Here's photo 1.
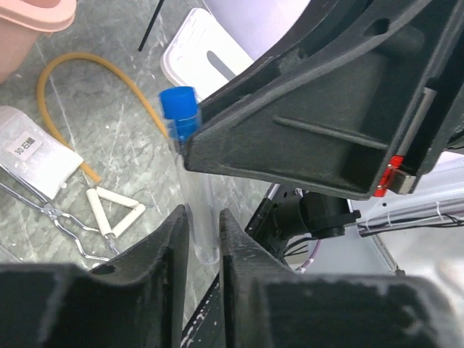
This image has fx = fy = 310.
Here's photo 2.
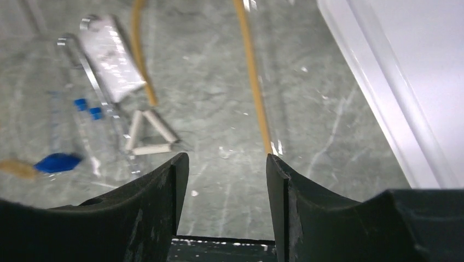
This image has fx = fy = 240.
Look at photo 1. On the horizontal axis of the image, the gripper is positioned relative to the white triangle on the right.
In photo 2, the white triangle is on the left.
